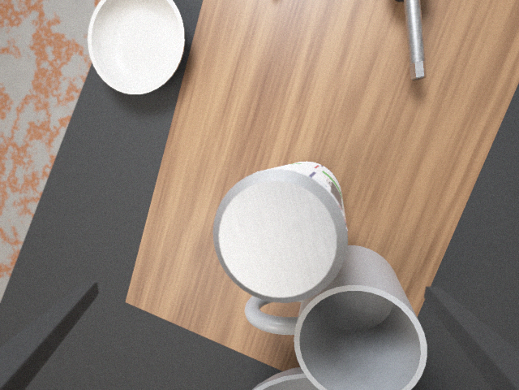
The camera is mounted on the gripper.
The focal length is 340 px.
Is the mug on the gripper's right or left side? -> Right
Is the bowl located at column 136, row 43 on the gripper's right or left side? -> Left
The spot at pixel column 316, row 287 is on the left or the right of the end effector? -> Right
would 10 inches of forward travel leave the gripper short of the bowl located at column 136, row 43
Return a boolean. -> False
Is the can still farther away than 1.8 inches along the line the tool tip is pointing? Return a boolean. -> False
